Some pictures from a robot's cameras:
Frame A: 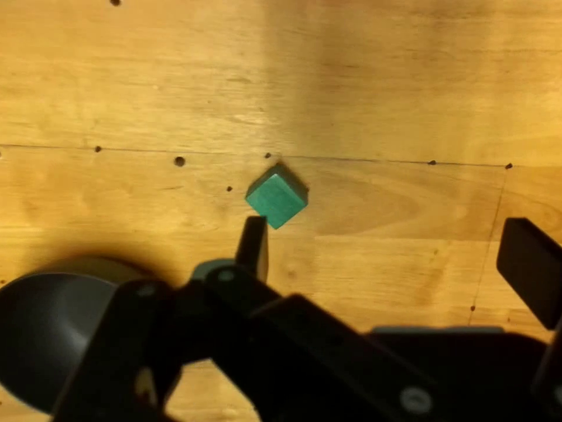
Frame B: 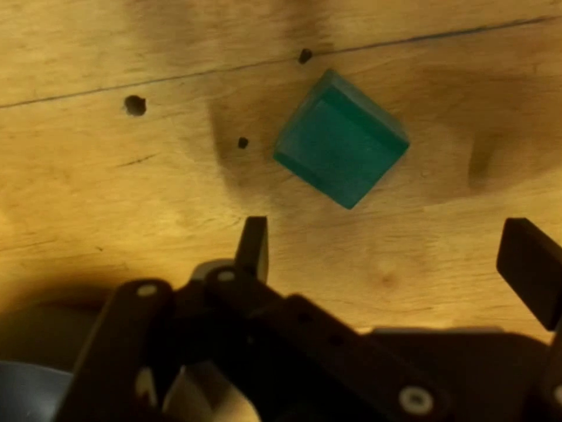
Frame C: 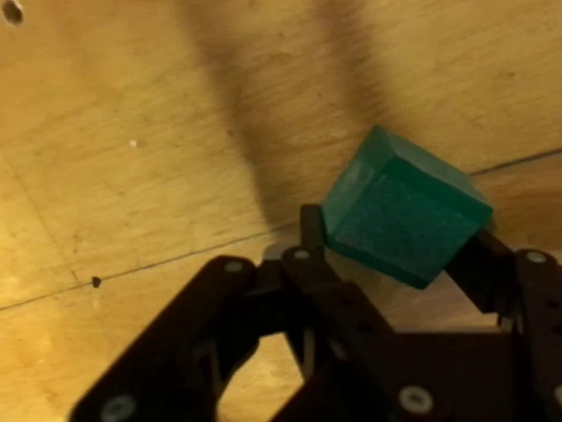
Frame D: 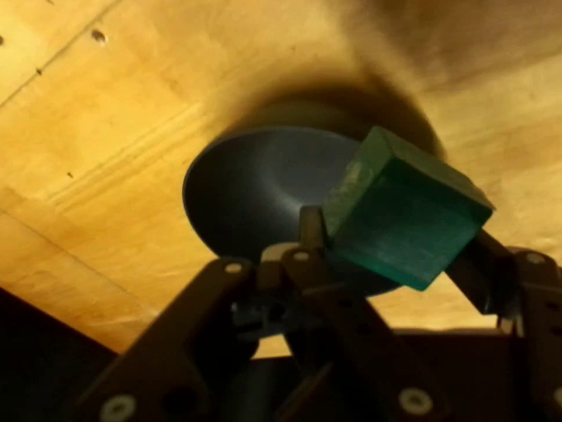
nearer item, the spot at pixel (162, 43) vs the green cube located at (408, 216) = the green cube located at (408, 216)
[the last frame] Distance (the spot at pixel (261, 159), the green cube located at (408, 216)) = 21 cm
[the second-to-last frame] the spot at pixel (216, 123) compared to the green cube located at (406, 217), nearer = the green cube located at (406, 217)
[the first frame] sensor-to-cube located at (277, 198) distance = 37 cm
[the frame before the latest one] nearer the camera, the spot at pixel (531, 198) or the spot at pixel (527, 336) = the spot at pixel (527, 336)
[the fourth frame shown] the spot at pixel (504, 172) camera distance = 29 cm
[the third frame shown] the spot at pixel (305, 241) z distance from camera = 14 cm
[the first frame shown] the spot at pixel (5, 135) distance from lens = 39 cm
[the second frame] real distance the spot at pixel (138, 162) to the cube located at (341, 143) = 10 cm
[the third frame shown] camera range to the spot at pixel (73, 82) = 19 cm
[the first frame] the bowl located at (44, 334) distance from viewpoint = 45 cm
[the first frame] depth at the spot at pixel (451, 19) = 33 cm
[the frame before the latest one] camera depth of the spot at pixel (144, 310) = 22 cm
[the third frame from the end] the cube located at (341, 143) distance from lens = 16 cm
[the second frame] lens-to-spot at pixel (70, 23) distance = 18 cm
